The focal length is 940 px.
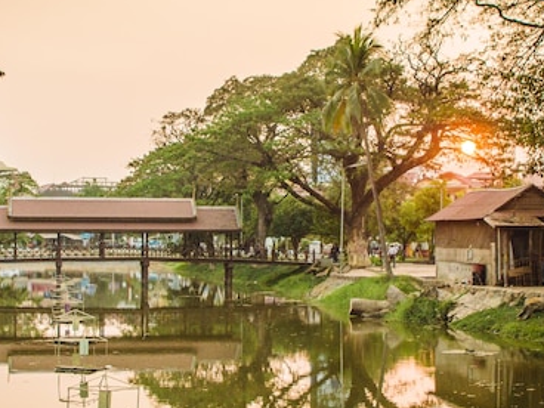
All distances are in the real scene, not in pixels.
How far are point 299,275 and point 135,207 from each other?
28.9 ft

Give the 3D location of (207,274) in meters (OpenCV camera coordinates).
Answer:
(-4.38, 4.78, 63.86)

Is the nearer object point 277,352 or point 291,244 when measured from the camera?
point 277,352

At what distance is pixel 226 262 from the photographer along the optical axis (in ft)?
146

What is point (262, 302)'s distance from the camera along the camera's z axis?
41880 millimetres

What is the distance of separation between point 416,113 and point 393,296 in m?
8.54

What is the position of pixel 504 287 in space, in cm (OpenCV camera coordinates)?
(717, 258, 2913)

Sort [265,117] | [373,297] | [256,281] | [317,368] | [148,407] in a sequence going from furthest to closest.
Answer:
[256,281]
[265,117]
[373,297]
[317,368]
[148,407]

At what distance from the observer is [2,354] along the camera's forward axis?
24.9 metres

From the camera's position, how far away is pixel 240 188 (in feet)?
162

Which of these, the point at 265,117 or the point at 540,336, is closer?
the point at 540,336

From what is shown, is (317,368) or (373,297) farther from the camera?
(373,297)

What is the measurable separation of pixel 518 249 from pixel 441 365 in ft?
31.7

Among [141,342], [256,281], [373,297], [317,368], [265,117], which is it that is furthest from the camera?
[256,281]

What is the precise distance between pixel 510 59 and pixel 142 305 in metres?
21.5

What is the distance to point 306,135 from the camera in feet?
140

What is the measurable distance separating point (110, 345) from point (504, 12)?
13898 millimetres

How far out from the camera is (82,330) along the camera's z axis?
27636 millimetres

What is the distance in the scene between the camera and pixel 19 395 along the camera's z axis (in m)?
18.2

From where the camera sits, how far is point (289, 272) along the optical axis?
49.5 m

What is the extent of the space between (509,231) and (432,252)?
2650cm

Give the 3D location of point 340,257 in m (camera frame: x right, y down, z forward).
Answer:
(3.19, 2.51, 43.72)

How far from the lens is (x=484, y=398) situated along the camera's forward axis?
1761cm
